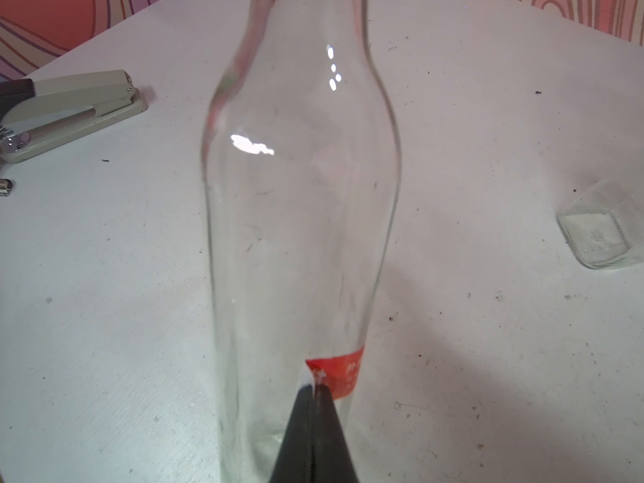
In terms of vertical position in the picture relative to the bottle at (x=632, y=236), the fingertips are further down.
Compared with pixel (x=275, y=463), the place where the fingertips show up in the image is higher.
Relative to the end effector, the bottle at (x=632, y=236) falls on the right.
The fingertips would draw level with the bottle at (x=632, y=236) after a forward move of 6 in.
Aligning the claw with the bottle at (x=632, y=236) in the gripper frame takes 11 in right and 1 in down.
